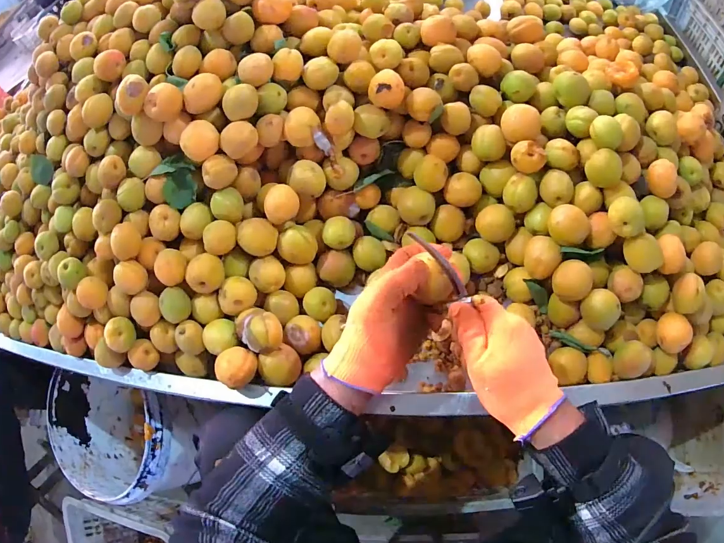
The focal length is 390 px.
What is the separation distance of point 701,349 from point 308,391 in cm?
50.8

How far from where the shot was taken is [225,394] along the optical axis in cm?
43.0

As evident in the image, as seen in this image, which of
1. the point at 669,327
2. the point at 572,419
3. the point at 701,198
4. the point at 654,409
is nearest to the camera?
the point at 572,419

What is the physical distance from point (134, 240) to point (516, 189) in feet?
1.56

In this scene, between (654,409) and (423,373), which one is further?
(654,409)

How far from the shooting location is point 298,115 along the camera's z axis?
44.1 cm

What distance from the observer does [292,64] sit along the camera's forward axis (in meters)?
0.43

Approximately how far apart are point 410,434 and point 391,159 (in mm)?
425

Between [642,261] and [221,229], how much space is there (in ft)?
1.66

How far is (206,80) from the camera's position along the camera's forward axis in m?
0.40

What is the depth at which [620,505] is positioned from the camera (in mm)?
241

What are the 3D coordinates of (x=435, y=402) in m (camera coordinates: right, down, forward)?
(0.078, 0.143, 0.404)

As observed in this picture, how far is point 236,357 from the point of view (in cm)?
41.1

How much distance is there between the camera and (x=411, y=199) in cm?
48.5

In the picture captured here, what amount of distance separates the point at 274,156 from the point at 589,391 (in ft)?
1.68

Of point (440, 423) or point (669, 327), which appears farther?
point (440, 423)

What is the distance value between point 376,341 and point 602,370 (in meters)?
0.28

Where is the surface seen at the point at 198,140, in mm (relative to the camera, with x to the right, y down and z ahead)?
(-198, -154, 416)

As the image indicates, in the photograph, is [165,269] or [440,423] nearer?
[165,269]

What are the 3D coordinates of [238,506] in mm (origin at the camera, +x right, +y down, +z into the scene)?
(-116, 208, 289)

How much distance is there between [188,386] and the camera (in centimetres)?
44.8

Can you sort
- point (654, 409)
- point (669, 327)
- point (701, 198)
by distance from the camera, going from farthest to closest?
point (654, 409) → point (701, 198) → point (669, 327)

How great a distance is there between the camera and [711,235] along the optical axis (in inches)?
15.50
